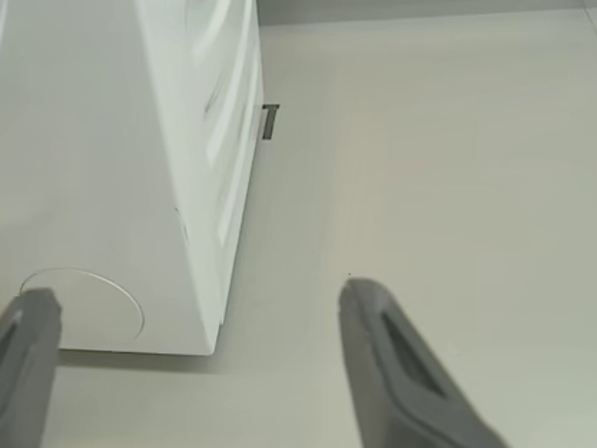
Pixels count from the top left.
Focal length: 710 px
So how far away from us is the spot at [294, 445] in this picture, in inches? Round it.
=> 23 inches
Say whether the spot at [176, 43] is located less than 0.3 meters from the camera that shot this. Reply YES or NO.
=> NO
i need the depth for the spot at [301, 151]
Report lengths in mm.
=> 880 millimeters
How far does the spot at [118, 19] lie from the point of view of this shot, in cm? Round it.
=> 40 centimeters
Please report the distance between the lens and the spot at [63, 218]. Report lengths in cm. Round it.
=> 51 centimeters
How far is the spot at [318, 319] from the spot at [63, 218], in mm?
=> 271 millimeters
